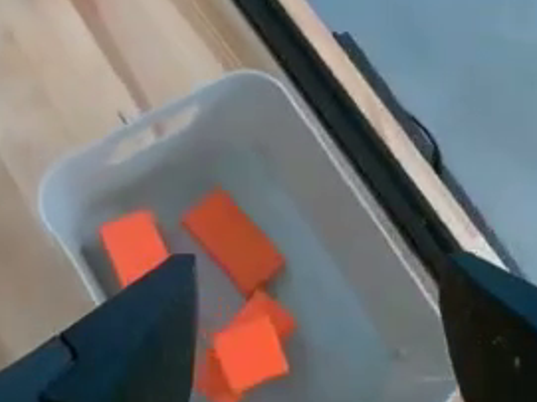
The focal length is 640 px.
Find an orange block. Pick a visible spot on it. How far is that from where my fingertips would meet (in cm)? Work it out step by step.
Where the fingertips would meet: pixel (327, 277), depth: about 10.9 cm
Orange block: pixel (220, 226), depth: about 37.6 cm
Forward = object depth - fingertip depth = 37.6 - 10.9 = 26.7 cm
Right of the fingertips: about -3.7 cm
Down from the fingertips: about 1.6 cm
Total distance = sqrt(forward^2 + right^2 + down^2) = sqrt(26.7^2 + (-3.7)^2 + 1.6^2) = 27.0 cm
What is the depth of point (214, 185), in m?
0.398
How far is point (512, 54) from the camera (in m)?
1.509
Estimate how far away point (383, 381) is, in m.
0.368
